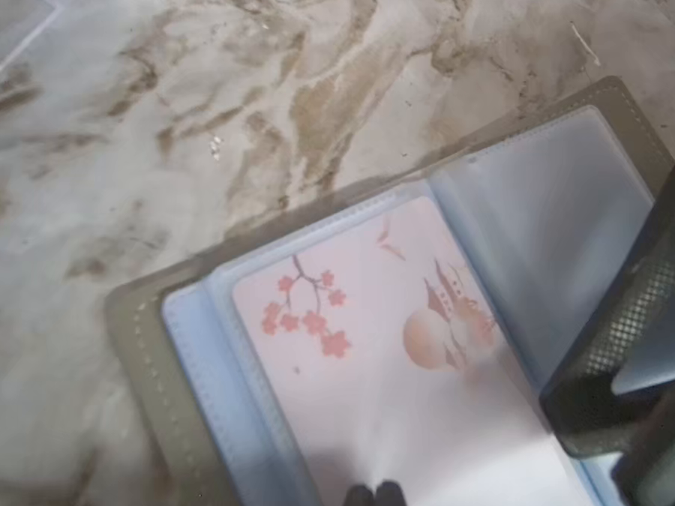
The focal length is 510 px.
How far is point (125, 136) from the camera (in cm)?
11.6
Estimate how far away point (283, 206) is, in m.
0.124
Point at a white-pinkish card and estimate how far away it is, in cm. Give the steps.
Pixel: (389, 361)
Opposite edges: (318, 492), (525, 384)
Size in pixels = √((525 - 318)² + (492 - 384)²) = 233 px
Real size ≈ 5.3 cm
Distance = focal length · real size / size in pixels = 510 · 5.3 / 233 = 11.6 cm
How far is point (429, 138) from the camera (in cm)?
14.8
